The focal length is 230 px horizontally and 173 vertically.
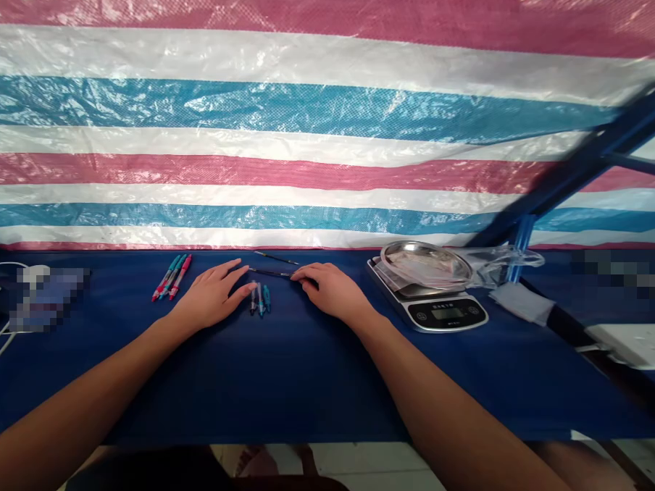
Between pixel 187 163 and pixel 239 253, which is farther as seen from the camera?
pixel 239 253

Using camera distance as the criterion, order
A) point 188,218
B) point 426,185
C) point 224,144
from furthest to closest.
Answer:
point 426,185 → point 188,218 → point 224,144

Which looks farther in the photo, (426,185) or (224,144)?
(426,185)

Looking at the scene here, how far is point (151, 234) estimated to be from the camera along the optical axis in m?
0.44

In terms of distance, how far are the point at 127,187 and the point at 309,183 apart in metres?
0.36

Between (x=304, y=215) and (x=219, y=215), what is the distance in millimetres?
190

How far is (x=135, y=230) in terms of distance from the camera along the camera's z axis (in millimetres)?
425

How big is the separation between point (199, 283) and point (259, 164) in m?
0.30

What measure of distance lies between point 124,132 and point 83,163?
11.9cm

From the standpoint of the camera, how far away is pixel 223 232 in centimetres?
48.5

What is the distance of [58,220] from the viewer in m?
0.35

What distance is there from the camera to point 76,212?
35.9cm

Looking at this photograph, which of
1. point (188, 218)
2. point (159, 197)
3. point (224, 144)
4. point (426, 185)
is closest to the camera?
point (224, 144)

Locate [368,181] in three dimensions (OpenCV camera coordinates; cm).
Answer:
(7.1, -15.8, 45.3)

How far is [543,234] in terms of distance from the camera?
680 millimetres

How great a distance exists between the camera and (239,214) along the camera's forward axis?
1.524ft

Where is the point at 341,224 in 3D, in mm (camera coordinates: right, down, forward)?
(29, -63, 541)

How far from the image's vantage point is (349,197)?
0.49 metres

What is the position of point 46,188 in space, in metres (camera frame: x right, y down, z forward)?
(-0.531, -0.147, 0.305)

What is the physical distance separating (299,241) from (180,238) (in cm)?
28.6

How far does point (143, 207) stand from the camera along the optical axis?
1.308ft

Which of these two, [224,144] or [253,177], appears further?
[253,177]

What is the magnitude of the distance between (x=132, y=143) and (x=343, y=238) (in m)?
0.48
